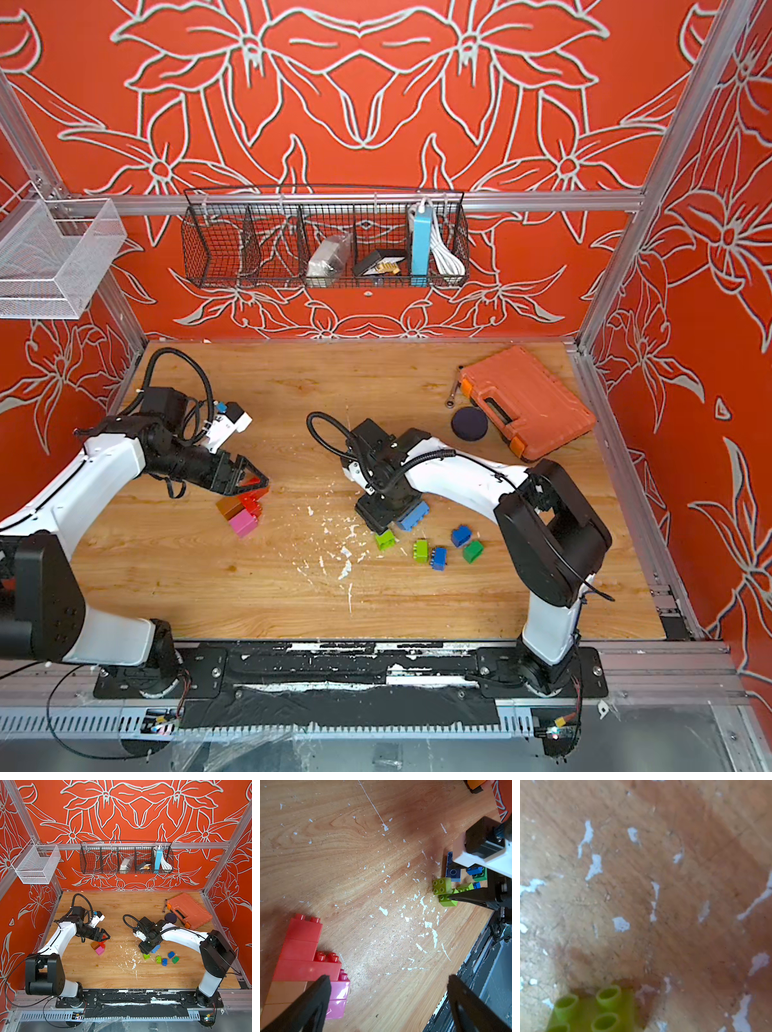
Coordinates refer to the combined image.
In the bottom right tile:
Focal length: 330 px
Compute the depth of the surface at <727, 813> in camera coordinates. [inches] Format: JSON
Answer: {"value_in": 4.4}
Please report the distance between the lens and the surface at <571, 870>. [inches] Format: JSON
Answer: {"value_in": 4.5}
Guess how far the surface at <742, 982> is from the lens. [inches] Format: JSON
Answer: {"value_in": 5.1}
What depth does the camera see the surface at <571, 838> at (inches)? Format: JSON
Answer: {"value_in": 4.3}
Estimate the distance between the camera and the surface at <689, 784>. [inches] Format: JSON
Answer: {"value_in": 4.2}
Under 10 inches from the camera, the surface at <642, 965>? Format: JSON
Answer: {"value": true}
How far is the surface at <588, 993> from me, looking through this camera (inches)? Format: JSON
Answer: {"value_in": 5.0}
